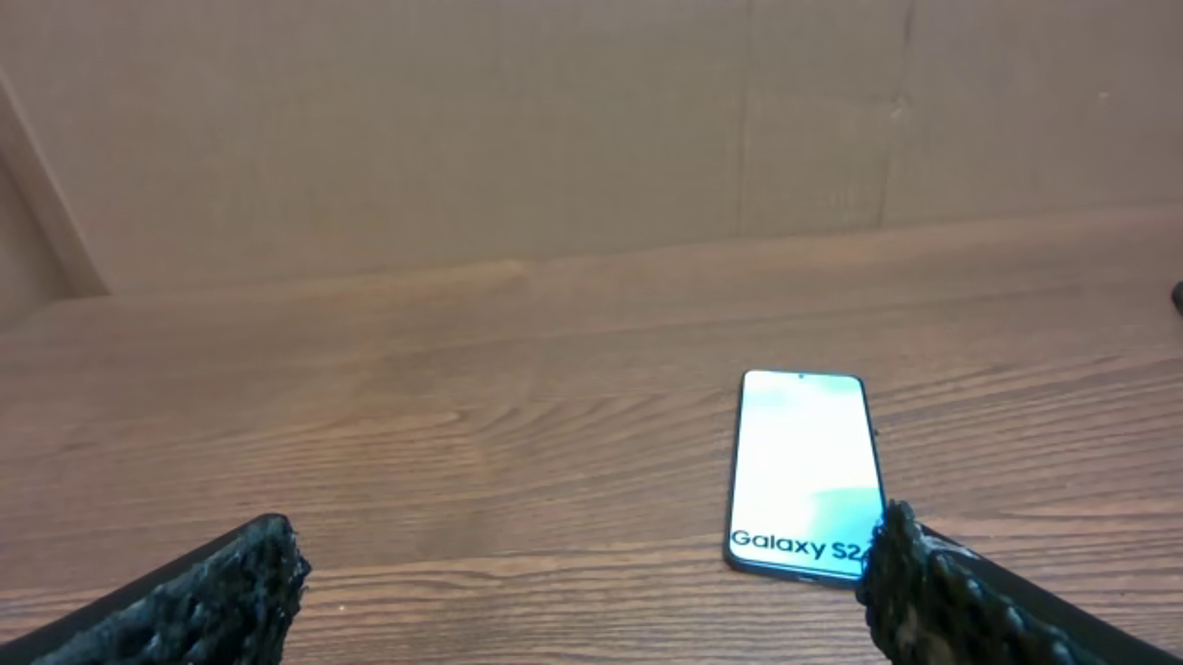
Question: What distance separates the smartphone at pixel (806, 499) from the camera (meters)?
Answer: 0.308 meters

